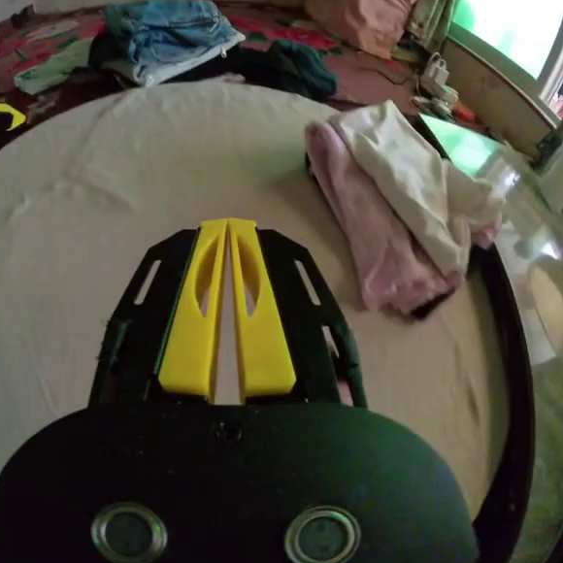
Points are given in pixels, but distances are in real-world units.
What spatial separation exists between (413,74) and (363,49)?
0.298 m

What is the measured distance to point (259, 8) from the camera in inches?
51.70

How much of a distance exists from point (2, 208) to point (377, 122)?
0.666 m

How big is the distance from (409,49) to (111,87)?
1574 millimetres

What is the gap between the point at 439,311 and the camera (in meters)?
0.390

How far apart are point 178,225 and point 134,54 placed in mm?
480

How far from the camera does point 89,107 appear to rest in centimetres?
41.8

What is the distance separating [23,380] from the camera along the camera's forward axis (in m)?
0.221

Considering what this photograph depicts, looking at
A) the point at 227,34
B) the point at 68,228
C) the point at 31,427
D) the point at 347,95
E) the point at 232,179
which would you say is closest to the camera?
the point at 31,427

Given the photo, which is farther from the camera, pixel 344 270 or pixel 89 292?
pixel 344 270

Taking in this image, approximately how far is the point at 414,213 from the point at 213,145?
355 millimetres

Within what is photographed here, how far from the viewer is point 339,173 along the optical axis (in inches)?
14.67

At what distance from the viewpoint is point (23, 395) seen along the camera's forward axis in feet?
0.704

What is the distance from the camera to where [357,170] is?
0.372 metres

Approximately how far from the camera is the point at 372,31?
3.295ft

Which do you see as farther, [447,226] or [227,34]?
[227,34]

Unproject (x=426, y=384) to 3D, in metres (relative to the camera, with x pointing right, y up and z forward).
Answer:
(0.197, -0.143, 0.339)

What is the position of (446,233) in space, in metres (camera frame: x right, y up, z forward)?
(0.238, 0.056, 0.356)

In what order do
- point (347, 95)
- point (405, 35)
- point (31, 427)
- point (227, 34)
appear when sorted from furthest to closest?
point (405, 35)
point (347, 95)
point (227, 34)
point (31, 427)

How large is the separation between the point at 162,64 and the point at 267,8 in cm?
172.8

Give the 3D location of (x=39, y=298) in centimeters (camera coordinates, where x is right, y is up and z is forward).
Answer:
(-30.8, -4.0, 26.3)

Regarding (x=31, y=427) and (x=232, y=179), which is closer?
(x=31, y=427)

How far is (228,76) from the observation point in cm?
59.5
